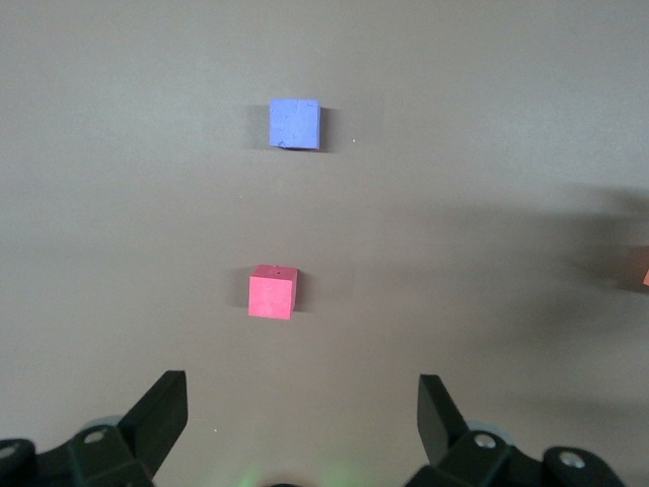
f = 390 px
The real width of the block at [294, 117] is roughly 2.5 in.
